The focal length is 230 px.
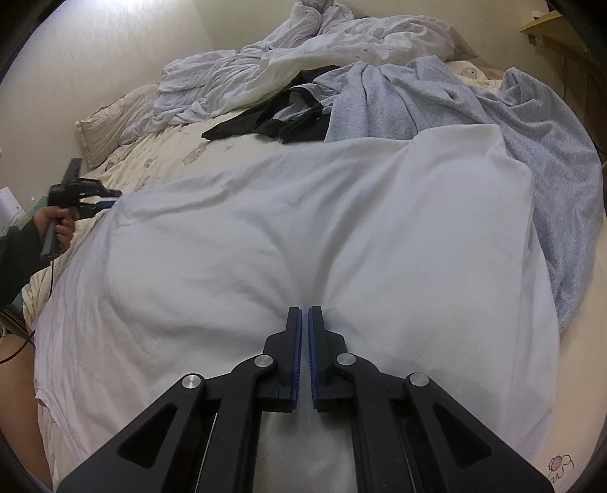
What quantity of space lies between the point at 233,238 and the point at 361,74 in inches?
9.91

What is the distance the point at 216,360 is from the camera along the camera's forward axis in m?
0.115

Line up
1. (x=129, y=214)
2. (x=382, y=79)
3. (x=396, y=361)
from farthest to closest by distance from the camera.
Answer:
(x=129, y=214)
(x=382, y=79)
(x=396, y=361)

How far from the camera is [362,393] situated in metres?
0.060

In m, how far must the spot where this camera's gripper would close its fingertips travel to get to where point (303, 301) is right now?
0.011

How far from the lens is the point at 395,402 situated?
61 mm

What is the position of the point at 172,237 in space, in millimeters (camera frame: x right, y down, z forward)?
(-121, -15, 195)

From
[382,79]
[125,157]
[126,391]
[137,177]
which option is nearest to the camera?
[126,391]

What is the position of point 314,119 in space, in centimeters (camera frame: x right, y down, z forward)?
(1.3, -14.1, 21.9)

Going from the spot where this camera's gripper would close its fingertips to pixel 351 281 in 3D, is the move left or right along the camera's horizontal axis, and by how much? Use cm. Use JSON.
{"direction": "right", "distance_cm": 2.5}

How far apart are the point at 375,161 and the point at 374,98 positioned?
0.280 feet

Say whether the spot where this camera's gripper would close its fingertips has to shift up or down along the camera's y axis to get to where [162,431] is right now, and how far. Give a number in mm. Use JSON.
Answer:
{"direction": "down", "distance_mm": 19}

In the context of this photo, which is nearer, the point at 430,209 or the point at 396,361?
the point at 396,361

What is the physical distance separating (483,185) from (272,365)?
0.533 ft

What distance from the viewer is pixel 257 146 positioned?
0.876 ft

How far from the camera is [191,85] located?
0.685 m

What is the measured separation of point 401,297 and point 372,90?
0.679 feet

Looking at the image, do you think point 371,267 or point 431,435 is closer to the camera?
point 431,435

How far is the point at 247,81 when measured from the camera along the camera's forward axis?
466 mm

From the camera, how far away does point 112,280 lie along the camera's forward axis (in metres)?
0.189

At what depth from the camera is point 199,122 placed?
0.600 m

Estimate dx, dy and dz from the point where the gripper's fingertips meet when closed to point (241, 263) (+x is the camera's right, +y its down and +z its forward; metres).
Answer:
(-0.040, -0.030, 0.018)

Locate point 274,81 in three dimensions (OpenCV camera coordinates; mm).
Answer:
(-59, -356, 389)

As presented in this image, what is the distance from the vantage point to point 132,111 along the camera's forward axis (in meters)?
0.927

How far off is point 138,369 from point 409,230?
0.681 feet

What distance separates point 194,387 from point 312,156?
17.8 cm

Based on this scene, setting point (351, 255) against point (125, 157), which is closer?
point (351, 255)
